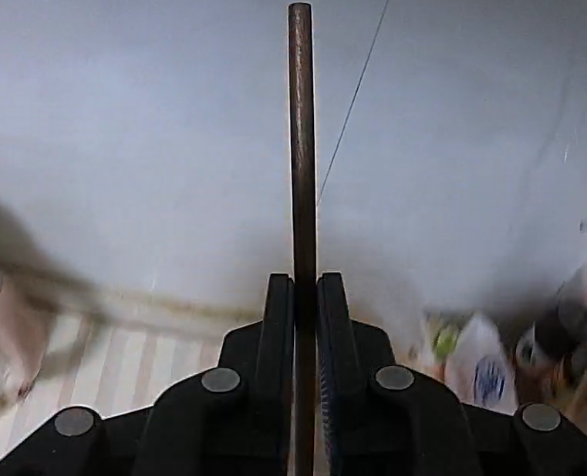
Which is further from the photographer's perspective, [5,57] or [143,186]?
[143,186]

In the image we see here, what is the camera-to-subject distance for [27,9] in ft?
0.85

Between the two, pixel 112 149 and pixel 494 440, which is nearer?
pixel 494 440

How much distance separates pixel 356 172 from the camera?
14.32 inches

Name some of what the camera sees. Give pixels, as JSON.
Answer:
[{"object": "dark chopstick", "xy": [301, 141]}]

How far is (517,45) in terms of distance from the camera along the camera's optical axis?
0.28 metres

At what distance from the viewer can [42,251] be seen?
1.490 ft

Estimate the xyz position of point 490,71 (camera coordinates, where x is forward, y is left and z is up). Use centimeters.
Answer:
(29.3, -13.6, 11.1)

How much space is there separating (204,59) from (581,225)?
37.7 centimetres

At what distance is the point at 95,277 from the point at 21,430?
191 mm

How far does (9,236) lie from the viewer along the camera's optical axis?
44.0 cm

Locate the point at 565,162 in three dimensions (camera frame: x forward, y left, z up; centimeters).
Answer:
(35.3, -23.0, 5.7)

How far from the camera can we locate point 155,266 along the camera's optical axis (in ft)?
1.51

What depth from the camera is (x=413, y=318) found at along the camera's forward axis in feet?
1.40

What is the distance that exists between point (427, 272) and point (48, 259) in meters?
0.39

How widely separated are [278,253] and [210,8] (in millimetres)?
234

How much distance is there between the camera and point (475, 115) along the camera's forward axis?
0.32 meters

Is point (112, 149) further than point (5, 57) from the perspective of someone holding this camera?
Yes
